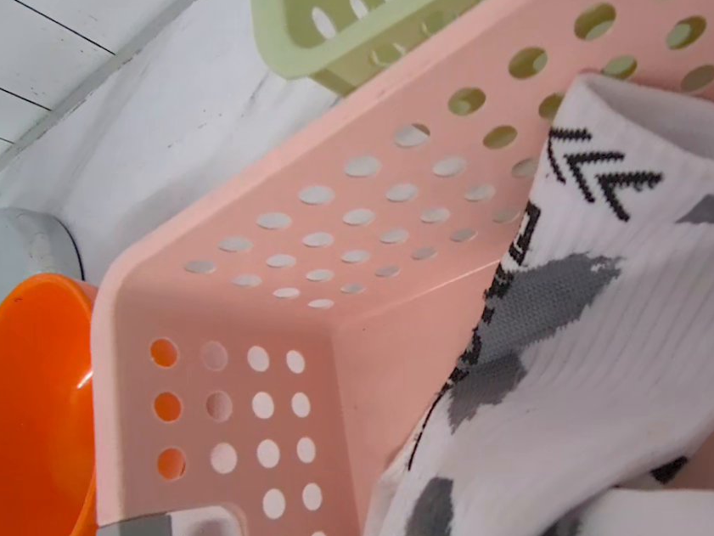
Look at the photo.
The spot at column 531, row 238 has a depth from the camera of 14.6 cm.
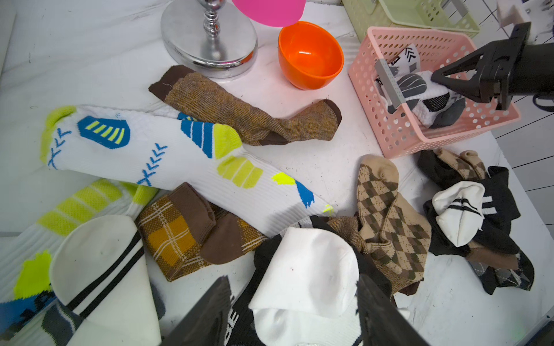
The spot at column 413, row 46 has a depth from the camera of 39.2 cm.
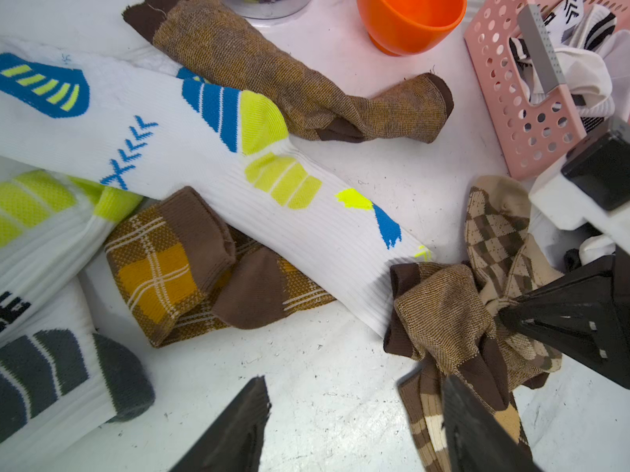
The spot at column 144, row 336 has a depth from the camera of 18.4 cm.
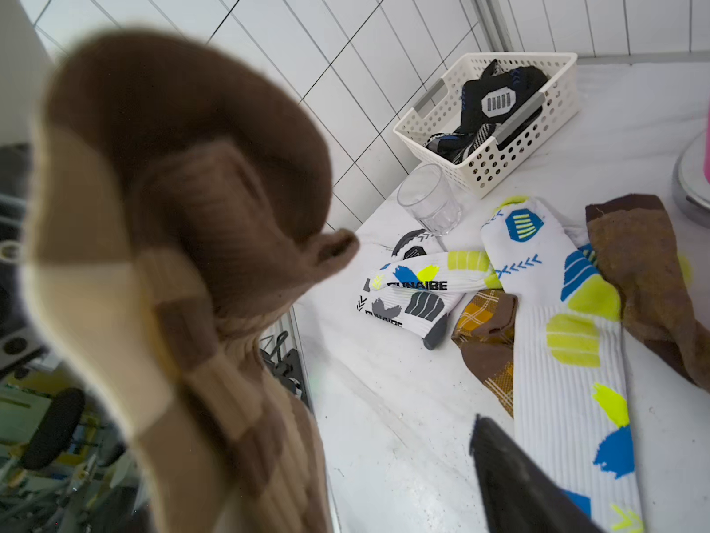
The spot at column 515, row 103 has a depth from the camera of 48.8 cm.
